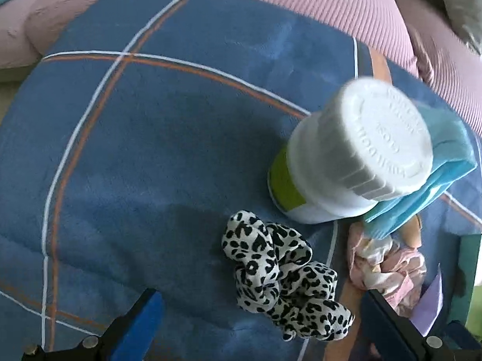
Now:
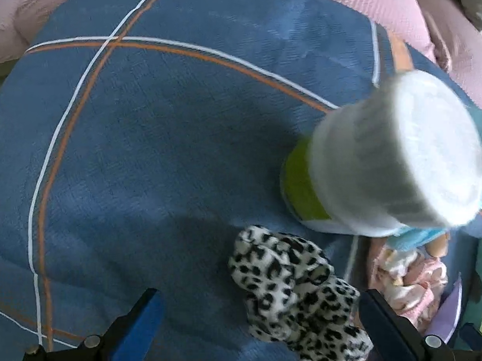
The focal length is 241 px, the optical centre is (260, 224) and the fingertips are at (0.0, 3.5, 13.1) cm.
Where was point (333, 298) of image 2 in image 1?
[312, 276]
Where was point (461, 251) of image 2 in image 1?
[442, 247]
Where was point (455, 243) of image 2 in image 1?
[435, 239]
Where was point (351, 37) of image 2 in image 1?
[334, 54]
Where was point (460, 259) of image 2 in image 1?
[442, 255]
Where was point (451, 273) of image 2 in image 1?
[431, 265]
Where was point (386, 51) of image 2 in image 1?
[366, 66]
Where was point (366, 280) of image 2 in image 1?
[347, 268]
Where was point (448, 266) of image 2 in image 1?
[426, 257]
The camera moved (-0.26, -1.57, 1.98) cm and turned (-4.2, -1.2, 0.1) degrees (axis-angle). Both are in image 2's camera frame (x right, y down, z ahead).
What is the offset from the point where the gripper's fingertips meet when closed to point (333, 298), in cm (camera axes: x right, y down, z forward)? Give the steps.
In image 1: (312, 276)
Lens distortion: too large to triangulate
Estimated depth: about 10.6 cm
Right of the camera: about 3.4 cm
Down from the camera: about 3.5 cm
Offset = (right, down, depth) - fingertips = (3.4, 3.5, 10.6) - (0.0, 3.5, 13.1) = (3.4, 0.0, -2.5) cm
Between the fingers? maybe
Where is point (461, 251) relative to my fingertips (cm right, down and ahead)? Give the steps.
In image 1: (442, 247)
Lens distortion: too large to triangulate
Estimated depth: about 16.1 cm
Right of the camera: about 18.3 cm
Down from the camera: about 2.5 cm
Offset = (right, down, depth) - fingertips = (18.3, 2.5, 16.1) - (0.0, 3.5, 13.1) = (18.3, -1.0, 3.0) cm
Between the fingers? no
